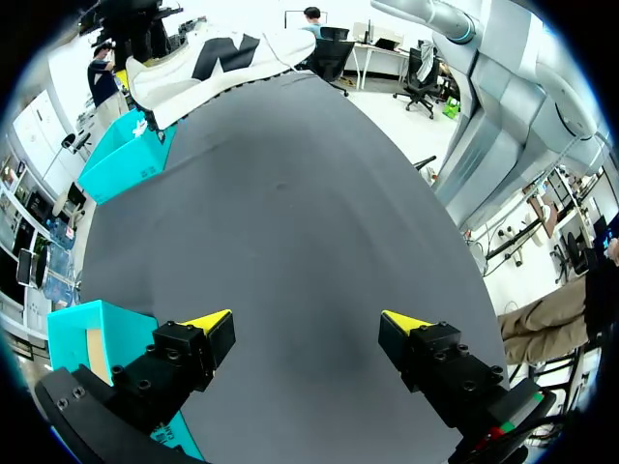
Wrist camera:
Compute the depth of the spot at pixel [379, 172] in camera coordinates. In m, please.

0.448 m

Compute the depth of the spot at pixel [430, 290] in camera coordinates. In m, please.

0.318 m

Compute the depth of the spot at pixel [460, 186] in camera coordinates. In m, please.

0.571 m

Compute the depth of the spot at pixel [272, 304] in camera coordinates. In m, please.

0.305 m

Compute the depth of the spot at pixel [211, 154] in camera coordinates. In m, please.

0.473 m

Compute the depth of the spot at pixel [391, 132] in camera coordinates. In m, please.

1.810 m

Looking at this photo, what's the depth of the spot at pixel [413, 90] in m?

1.961 m

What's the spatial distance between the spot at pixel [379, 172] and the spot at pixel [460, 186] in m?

0.404 m

